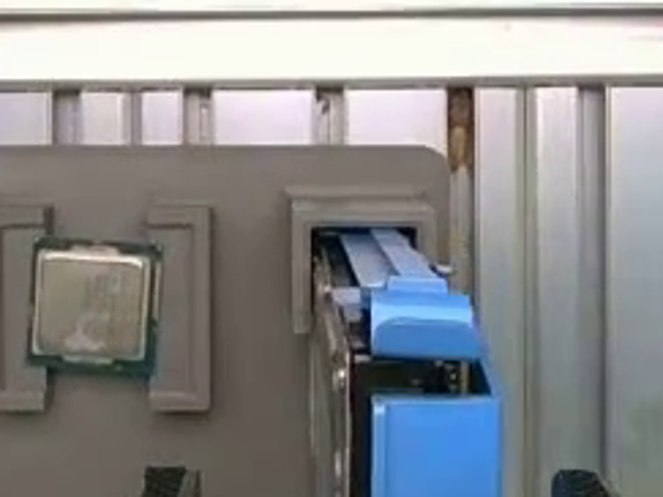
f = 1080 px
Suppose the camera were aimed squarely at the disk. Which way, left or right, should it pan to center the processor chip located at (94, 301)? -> left
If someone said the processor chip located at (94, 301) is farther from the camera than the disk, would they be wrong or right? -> right
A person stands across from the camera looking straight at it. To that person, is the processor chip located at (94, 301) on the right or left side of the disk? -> right
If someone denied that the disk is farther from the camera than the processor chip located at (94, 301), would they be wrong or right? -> right
